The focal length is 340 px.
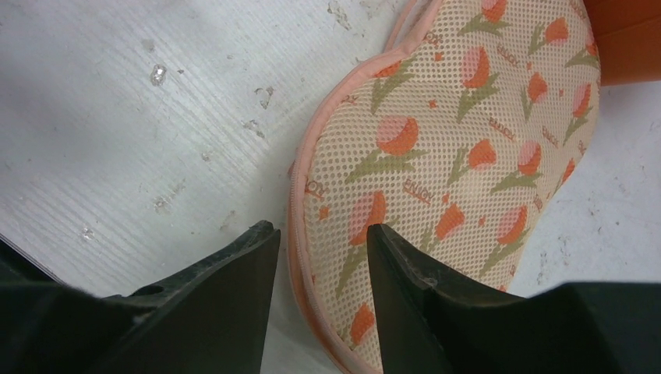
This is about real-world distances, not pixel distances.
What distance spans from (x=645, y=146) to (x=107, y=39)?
492 millimetres

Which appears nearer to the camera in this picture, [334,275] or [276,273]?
[334,275]

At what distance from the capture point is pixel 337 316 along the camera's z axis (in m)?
0.16

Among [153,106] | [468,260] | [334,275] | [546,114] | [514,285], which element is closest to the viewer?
[334,275]

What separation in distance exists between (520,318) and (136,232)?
190mm

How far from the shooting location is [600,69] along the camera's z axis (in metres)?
0.27

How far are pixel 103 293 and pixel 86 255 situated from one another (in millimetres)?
21

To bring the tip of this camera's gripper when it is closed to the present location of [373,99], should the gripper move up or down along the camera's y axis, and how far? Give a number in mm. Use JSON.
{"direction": "up", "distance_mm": 65}

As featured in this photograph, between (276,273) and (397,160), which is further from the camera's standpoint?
(276,273)

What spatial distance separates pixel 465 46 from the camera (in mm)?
198

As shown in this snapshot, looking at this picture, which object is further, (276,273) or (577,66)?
(577,66)

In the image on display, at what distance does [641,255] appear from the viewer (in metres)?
0.35

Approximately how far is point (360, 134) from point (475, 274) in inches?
4.73

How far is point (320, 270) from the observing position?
0.506ft

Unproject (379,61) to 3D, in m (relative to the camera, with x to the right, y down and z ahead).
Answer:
(0.030, -0.072, 0.194)

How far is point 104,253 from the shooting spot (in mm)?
175

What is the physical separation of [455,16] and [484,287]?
0.18 meters

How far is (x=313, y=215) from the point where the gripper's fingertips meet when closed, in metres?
0.007

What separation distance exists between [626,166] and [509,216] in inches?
9.34

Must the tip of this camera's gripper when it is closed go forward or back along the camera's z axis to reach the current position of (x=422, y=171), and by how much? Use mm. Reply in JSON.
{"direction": "forward", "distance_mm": 30}

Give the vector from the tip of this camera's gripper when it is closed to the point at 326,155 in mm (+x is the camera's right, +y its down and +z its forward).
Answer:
(2, -33, 8)

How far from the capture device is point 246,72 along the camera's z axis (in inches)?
8.07

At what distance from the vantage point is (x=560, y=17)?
0.23 metres

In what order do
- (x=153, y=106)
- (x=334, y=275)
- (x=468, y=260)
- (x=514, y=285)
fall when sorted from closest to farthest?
(x=334, y=275) < (x=153, y=106) < (x=468, y=260) < (x=514, y=285)

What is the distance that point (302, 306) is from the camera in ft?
0.52

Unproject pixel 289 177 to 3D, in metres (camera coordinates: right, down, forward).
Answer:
(-0.024, -0.006, 0.213)

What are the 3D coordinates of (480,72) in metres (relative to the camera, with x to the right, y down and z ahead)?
(0.092, -0.069, 0.203)
